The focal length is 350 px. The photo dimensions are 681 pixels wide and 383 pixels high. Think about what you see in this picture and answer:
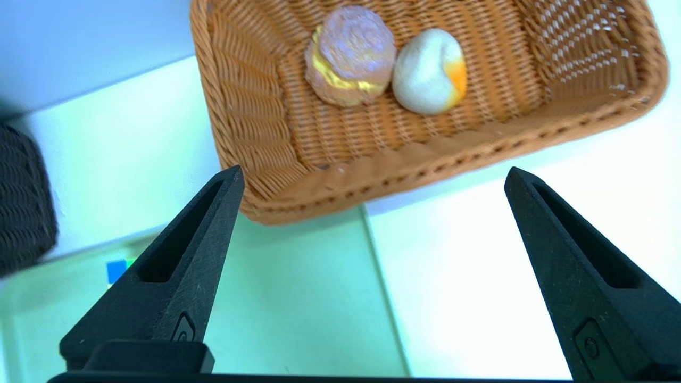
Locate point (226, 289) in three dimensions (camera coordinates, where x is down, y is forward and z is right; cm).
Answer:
(9.0, 32.3, -11.0)

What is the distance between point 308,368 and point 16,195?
312 millimetres

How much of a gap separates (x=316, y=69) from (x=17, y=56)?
257mm

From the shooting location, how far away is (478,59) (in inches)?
11.91

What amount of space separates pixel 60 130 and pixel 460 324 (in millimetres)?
449

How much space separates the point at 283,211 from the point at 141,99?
23.9 cm

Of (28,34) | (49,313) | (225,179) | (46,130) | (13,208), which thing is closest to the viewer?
(225,179)

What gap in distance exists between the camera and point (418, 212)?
0.307m

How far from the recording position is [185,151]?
0.346m

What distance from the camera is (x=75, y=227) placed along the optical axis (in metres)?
0.354

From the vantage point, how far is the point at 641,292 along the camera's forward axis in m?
0.070

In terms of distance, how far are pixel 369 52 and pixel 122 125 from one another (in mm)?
273

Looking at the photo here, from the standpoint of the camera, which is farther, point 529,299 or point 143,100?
point 143,100

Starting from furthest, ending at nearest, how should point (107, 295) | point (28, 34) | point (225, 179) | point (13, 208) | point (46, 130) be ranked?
point (46, 130), point (13, 208), point (28, 34), point (225, 179), point (107, 295)

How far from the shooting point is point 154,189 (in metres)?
0.346

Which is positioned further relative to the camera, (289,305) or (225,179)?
(289,305)

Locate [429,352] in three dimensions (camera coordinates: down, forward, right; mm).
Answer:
(136, 294, 74)

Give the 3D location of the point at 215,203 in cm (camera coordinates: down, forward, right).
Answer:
(0.3, 9.8, -3.6)

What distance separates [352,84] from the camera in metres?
0.271

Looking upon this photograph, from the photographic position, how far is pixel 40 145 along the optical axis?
0.370 meters

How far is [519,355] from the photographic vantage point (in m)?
0.283

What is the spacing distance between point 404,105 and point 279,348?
240 mm

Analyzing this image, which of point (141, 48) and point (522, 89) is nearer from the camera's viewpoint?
point (522, 89)
